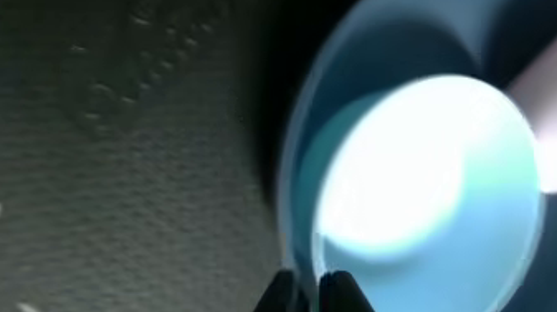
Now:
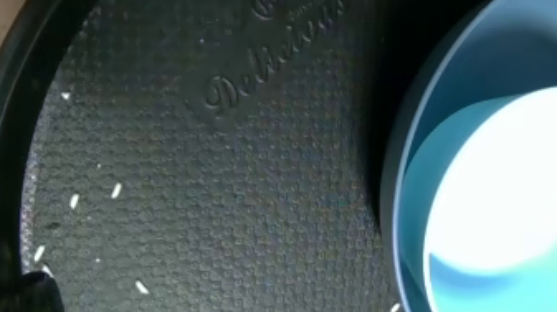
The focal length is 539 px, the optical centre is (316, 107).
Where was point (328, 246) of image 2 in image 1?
[227, 248]
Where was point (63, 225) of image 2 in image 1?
out of view
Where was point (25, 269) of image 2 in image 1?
out of view
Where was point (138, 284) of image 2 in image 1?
[24, 306]
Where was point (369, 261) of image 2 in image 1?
[271, 259]
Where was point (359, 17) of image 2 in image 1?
[243, 16]
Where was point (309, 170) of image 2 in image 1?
[203, 173]
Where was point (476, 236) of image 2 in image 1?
[375, 225]
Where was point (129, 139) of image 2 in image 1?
[3, 155]
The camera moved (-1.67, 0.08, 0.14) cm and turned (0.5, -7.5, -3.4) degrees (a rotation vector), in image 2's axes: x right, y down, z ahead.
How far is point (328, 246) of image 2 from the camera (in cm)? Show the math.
In image 1: (227, 248)
Lens distortion: small
Without the rotation = (227, 248) rotated by (-0.5, 7.5, 3.4) degrees = (290, 248)
Disparity in x = 290 - 328 = -38 px
Pixels from centre = 290 - 316 = -26 px
Depth = (focal length · move right - pixels from centre · move ahead) / disparity = (539 · (-1.67) - (-26) · 0.14) / (-38) = (-900.13 - (-3.64)) / (-38) = -896.49 / (-38) = 23.6 cm
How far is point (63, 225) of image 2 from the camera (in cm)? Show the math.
In image 1: out of view, so can't triangulate
Depth ≈ 19.9 cm
